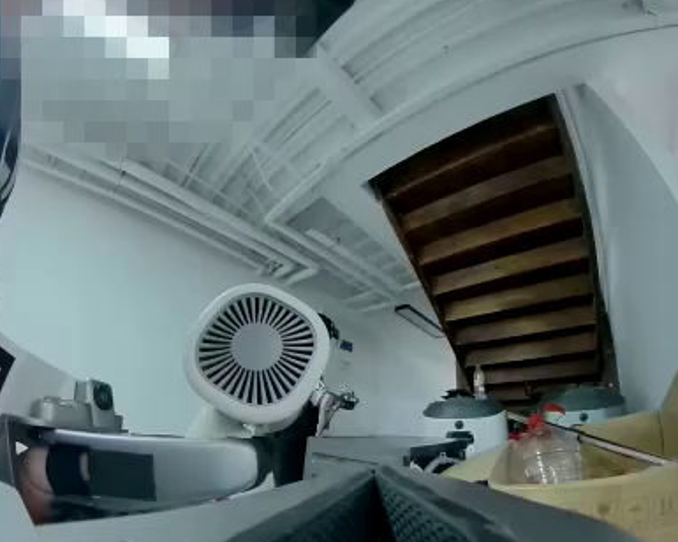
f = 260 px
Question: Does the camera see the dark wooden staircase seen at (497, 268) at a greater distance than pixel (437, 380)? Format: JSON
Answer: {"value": false}

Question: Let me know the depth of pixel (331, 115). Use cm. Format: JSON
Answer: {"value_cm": 163}

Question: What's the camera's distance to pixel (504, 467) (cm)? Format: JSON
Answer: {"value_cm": 52}

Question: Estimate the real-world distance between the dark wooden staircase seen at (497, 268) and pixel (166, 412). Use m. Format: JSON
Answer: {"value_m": 2.64}

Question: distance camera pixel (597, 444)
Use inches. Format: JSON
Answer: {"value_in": 17}

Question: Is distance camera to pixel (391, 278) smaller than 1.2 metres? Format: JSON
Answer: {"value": false}

